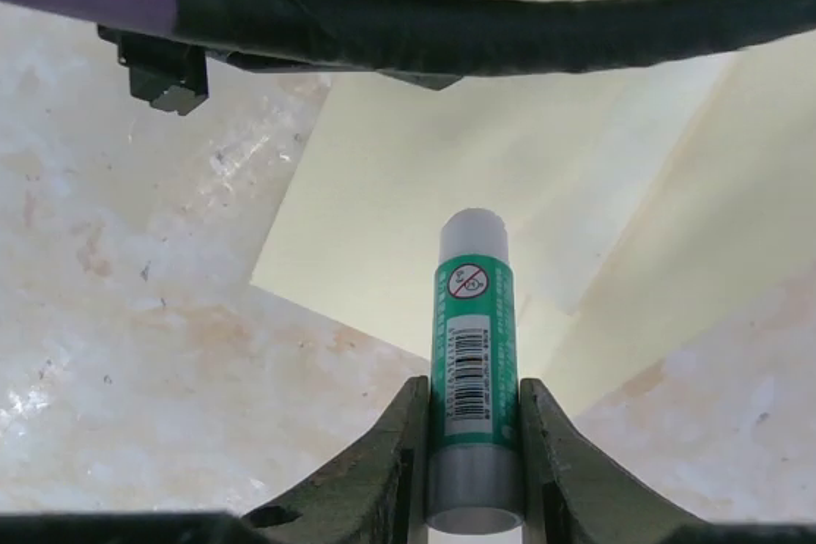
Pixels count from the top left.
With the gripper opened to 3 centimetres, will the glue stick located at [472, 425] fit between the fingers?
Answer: Yes.
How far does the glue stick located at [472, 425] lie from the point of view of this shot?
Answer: 12.7 centimetres.
